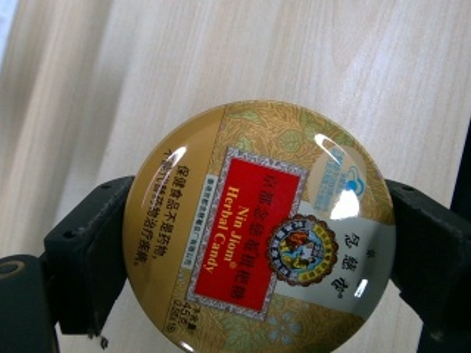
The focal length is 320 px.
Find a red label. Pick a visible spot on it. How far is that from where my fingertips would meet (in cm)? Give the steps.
Where the fingertips would meet: pixel (251, 197), depth ≈ 11.4 cm
Red label: pixel (259, 190), depth ≈ 7.6 cm
Ahead = object depth − fingertip depth = 7.6 − 11.4 = -3.8 cm
Right of the fingertips ≈ -0.1 cm
Down from the fingertips ≈ -0.4 cm
Straight-line distance = √(ahead² + right² + down²) = √((-3.8)² + (-0.1)² + (-0.4)²) = 3.8 cm
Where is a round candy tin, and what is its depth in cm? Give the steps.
Pixel: (259, 228)
Edges: (124, 226), (393, 226)
Span in pixels = 393 − 124 = 269 px
Real span ≈ 6.7 cm
Depth = focal length × real span / span in pixels = 320 × 6.7 / 269 = 8.0 cm
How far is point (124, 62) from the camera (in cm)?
15.9
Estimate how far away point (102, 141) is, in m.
0.158
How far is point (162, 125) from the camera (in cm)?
15.8
